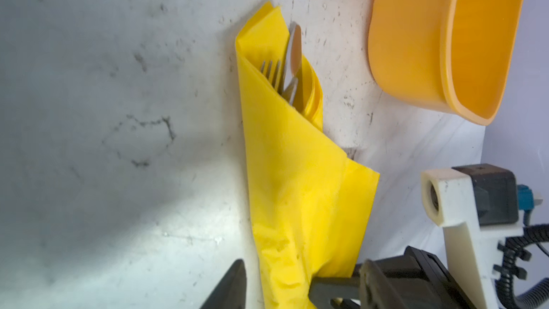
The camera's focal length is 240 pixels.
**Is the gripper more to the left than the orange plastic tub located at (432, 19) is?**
Yep.

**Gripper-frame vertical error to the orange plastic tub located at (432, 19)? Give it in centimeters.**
8.2 up

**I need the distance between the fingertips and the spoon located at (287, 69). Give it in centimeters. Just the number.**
9.7

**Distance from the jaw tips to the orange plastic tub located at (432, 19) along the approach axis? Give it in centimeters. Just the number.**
9.2

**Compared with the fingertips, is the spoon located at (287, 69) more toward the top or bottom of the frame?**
Top.

